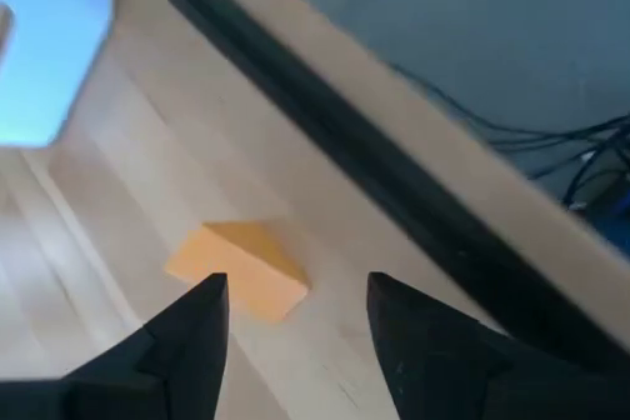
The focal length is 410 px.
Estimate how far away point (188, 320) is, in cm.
7.3
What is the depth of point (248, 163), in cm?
19.9
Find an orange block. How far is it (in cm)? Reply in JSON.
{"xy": [233, 248], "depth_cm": 16.7}
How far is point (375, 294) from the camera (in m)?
0.10
